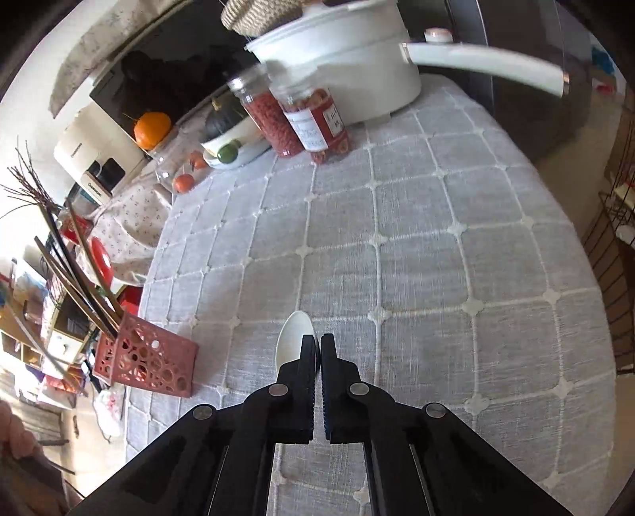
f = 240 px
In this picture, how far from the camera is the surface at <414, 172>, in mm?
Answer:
Estimated at 224 mm.
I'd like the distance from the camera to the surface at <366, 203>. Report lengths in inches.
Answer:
The depth is 9.1 in.
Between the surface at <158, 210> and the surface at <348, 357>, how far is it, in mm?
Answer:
Roughly 621 mm in a straight line.
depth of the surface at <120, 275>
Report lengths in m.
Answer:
Somewhere near 0.586 m.
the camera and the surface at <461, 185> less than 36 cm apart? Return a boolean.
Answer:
true
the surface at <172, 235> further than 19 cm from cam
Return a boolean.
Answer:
true
